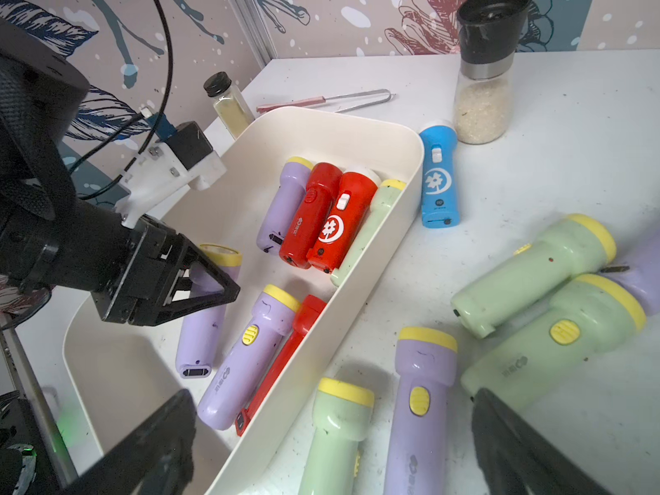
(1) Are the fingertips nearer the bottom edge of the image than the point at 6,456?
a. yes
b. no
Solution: b
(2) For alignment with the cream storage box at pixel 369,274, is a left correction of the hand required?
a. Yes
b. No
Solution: b
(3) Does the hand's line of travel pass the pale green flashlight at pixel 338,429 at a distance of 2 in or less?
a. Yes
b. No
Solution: b
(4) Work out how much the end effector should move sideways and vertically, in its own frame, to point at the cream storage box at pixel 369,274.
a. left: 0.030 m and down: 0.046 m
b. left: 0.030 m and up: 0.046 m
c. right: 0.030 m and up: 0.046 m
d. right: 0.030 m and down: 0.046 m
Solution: d
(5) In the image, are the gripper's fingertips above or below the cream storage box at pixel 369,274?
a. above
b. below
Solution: b
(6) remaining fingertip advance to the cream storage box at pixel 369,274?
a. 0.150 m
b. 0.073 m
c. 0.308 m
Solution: a
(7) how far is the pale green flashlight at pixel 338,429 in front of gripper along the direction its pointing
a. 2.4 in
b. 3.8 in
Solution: a
